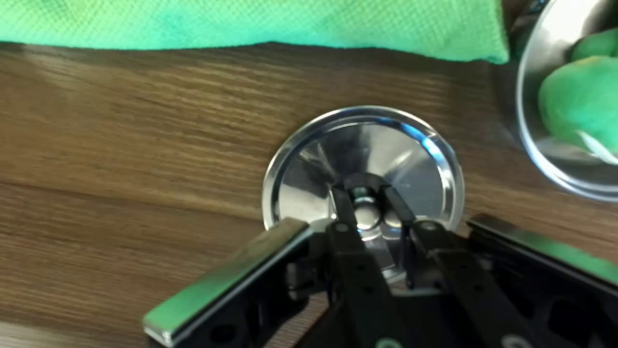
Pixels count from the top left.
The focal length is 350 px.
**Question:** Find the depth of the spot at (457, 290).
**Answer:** about 86 mm

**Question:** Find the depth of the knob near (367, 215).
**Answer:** about 161 mm

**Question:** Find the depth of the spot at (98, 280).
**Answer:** about 194 mm

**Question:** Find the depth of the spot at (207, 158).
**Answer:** about 168 mm

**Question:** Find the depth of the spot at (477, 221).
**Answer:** about 128 mm

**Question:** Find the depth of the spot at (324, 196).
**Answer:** about 170 mm

